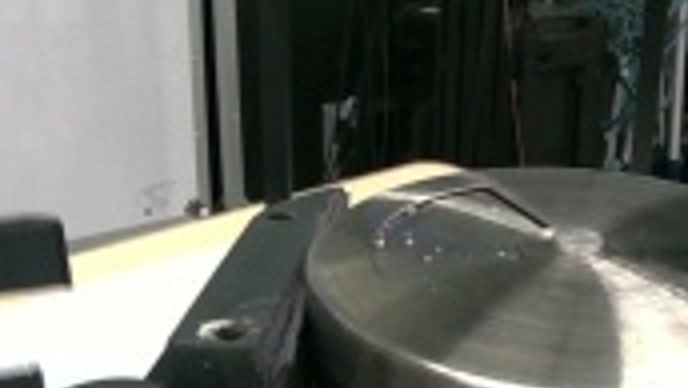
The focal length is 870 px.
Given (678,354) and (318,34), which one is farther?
(318,34)

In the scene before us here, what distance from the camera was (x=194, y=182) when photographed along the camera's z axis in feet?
6.616

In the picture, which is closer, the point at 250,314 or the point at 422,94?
the point at 250,314

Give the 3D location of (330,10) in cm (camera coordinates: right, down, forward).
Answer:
(-2.5, -42.4, 203.4)

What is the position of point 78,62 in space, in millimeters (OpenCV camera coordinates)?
(-515, -260, 1809)

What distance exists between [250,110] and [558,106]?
70.9 cm

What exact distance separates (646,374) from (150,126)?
1916mm

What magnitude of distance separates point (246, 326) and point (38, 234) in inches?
9.13

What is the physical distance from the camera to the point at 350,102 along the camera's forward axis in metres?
2.118

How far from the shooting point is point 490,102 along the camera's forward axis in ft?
4.494

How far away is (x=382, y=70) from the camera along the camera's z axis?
210.7cm

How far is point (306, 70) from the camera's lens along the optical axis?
2.045 metres

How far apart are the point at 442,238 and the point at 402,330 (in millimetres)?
19

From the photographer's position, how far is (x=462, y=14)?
1.349 metres

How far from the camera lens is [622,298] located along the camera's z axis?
0.075 m

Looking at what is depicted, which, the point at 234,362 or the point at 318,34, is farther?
the point at 318,34

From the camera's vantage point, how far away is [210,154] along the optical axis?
6.596 feet

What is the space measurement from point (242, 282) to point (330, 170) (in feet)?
6.655

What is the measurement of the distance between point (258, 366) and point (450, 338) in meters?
0.015

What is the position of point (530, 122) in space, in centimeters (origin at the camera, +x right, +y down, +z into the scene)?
(42.7, -16.5, 195.3)

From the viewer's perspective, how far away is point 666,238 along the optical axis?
86mm
